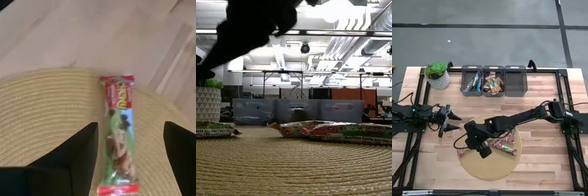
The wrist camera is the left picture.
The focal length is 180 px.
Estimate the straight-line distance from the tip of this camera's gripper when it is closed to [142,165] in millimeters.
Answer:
106

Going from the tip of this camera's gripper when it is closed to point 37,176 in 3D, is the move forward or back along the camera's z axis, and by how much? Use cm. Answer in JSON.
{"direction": "back", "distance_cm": 6.8}

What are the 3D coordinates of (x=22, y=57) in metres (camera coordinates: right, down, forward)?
(-0.093, -0.051, 0.228)

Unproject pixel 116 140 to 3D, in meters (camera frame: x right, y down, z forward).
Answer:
(0.020, 0.045, 0.185)

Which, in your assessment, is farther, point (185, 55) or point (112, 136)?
point (185, 55)

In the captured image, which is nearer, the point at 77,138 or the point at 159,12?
the point at 77,138

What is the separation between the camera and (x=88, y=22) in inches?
9.94

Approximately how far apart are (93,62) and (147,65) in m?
0.073

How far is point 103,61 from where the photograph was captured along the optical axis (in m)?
0.232

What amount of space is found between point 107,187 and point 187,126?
11.9 cm

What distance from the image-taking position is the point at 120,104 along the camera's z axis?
0.639 feet

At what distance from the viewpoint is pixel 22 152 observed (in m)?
0.191

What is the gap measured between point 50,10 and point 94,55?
0.312 feet

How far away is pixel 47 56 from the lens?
230mm

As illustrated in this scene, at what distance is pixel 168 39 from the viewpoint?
25.1cm

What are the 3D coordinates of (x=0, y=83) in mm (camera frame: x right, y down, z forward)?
(-113, -17, 215)

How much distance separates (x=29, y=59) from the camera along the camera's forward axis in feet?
0.747

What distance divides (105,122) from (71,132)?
4.0 cm

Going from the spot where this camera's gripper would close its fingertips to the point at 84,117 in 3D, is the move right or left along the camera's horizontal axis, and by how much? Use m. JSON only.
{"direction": "left", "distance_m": 0.035}

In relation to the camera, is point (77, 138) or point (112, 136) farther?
point (112, 136)

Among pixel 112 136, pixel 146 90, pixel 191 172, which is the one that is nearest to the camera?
pixel 191 172

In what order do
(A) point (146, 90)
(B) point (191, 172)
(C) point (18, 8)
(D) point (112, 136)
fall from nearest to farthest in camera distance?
(B) point (191, 172) < (D) point (112, 136) < (A) point (146, 90) < (C) point (18, 8)

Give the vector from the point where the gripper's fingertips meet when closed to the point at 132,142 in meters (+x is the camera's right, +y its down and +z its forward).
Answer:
(0.017, 0.029, 0.078)

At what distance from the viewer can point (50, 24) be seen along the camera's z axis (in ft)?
0.812

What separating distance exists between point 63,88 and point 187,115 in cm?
15.9

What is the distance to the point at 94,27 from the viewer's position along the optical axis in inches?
9.86

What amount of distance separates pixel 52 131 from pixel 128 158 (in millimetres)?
89
